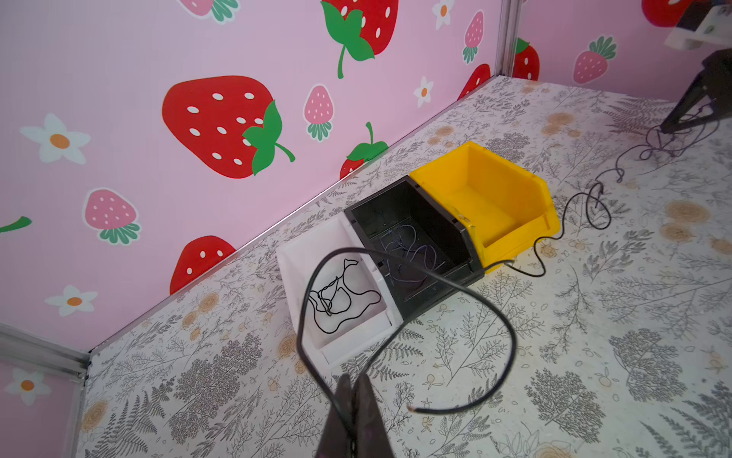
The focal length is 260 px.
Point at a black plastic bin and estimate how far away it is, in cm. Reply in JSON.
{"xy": [400, 223], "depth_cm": 44.9}
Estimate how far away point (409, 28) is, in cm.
53.1
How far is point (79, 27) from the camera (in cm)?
31.9
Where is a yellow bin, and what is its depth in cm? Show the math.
Position in the image: (492, 194)
Edges: (454, 150), (531, 245)
Size in pixels = √((531 - 454)² + (245 - 150)²) = 122 px
Actual size ≈ 17.8 cm
Depth = focal length × actual size / size in pixels = 260 × 17.8 / 122 = 37.9 cm
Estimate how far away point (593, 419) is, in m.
0.239
